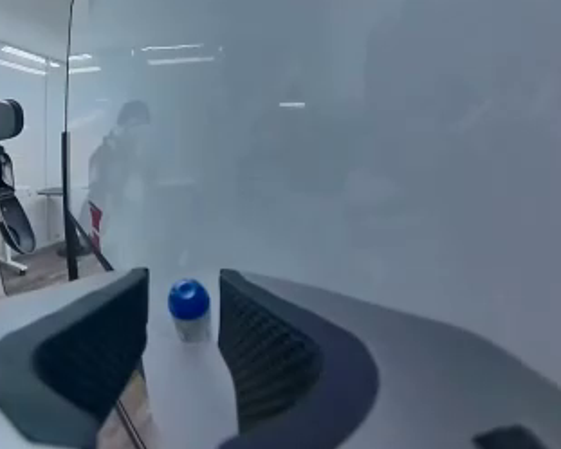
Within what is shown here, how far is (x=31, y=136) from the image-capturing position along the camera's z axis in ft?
6.523

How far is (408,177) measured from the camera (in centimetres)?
11.7

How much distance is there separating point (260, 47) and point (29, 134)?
3260 millimetres

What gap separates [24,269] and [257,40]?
280.5cm

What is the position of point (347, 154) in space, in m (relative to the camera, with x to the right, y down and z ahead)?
(0.032, -0.032, 0.132)

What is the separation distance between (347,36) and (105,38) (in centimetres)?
47.0

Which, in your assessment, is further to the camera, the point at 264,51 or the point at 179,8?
the point at 179,8

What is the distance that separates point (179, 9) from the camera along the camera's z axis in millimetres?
187

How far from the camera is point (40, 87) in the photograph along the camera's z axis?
6.260 feet

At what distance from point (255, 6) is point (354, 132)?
0.103m

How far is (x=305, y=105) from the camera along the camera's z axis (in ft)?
0.454

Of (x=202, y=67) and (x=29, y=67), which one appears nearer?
(x=202, y=67)

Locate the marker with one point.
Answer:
[188,303]

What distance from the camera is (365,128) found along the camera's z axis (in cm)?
12.3

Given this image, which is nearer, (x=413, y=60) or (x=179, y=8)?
(x=413, y=60)

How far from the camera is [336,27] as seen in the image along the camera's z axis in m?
0.113

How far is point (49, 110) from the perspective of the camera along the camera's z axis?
6.975 ft

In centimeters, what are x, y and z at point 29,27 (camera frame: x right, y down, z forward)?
(-252.2, -195.2, 148.8)
